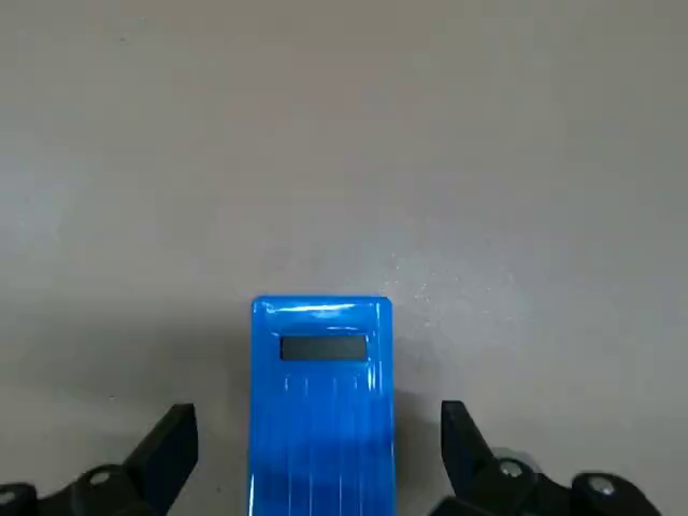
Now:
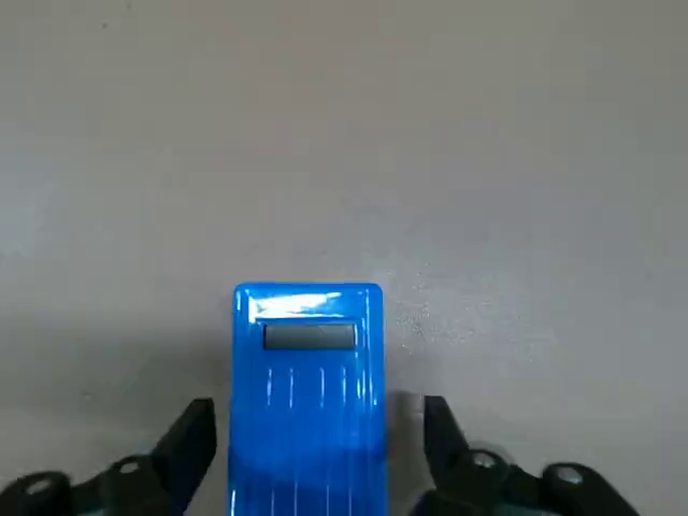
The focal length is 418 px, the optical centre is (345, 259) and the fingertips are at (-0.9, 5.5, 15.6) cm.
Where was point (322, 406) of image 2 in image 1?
[335, 411]
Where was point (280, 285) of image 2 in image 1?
[294, 297]
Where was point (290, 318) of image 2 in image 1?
[305, 330]
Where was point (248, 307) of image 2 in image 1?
[265, 319]
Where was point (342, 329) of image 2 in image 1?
[354, 341]
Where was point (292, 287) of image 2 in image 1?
[307, 299]
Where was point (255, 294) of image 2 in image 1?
[272, 306]
